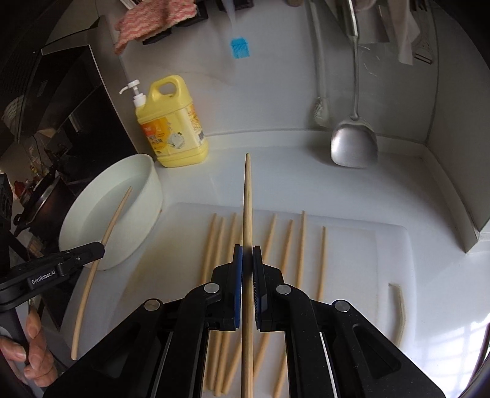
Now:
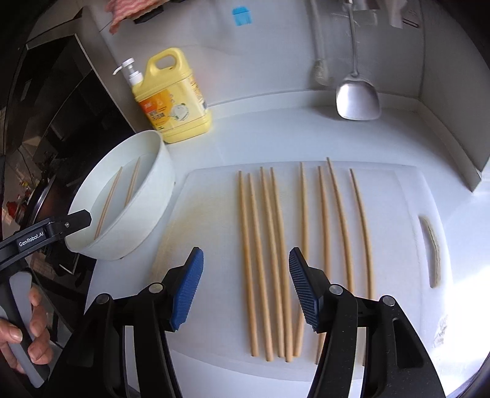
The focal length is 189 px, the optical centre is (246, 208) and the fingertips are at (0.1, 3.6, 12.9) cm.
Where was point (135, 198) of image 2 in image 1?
[122, 220]
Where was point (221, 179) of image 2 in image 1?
[198, 219]
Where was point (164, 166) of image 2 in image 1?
[153, 193]
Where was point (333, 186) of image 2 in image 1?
[299, 244]
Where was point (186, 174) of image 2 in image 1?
[171, 205]
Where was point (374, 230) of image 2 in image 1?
[328, 296]
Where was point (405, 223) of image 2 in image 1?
[369, 293]
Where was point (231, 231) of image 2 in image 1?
[193, 274]
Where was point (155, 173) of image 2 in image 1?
[141, 200]
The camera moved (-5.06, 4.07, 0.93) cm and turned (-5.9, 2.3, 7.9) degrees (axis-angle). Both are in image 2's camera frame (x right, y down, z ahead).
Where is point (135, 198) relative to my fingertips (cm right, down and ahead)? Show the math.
In image 1: (122, 220)
Lens distortion: too large to triangulate
Depth ≈ 21.9 cm
Right of the camera ≈ -14.6 cm
Down from the camera ≈ -1.4 cm
From the fingertips = (right, down, depth) − fingertips = (-14.6, -1.4, 21.9) − (0.1, 3.6, 12.9) = (-14.7, -5.0, 9.0) cm
Would closing now pinch that exact spot? no
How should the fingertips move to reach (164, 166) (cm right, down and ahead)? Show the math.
In image 1: (153, 193)
Lens distortion: too large to triangulate
Depth ≈ 27.8 cm
Right of the camera ≈ -13.1 cm
Down from the camera ≈ -6.9 cm
From the fingertips = (right, down, depth) − fingertips = (-13.1, -6.9, 27.8) − (0.1, 3.6, 12.9) = (-13.2, -10.5, 14.9) cm
Would closing now pinch that exact spot? no
